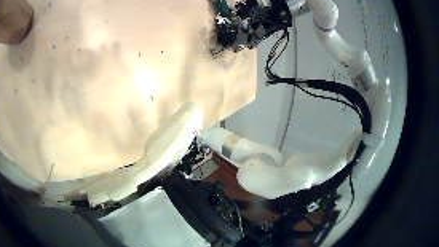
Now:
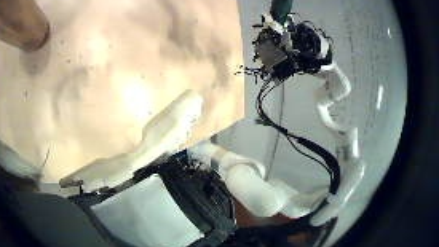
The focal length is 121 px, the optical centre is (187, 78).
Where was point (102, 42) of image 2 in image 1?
[89, 20]
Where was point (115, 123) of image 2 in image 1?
[111, 114]
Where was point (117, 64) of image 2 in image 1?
[107, 44]
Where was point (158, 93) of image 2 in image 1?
[159, 75]
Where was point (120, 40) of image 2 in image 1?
[109, 15]
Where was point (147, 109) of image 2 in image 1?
[147, 95]
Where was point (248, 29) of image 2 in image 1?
hidden
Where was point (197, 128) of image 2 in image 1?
[205, 113]
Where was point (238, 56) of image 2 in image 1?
hidden
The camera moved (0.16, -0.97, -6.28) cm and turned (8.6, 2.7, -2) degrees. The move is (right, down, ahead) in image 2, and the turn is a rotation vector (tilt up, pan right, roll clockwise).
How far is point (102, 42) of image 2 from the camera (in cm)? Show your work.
Match in image 1: (89, 20)
Lens distortion: too large to triangulate
Depth ~ 27.1 cm
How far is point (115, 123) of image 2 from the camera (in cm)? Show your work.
Match in image 1: (111, 114)
Lens distortion: too large to triangulate
Depth ~ 29.1 cm
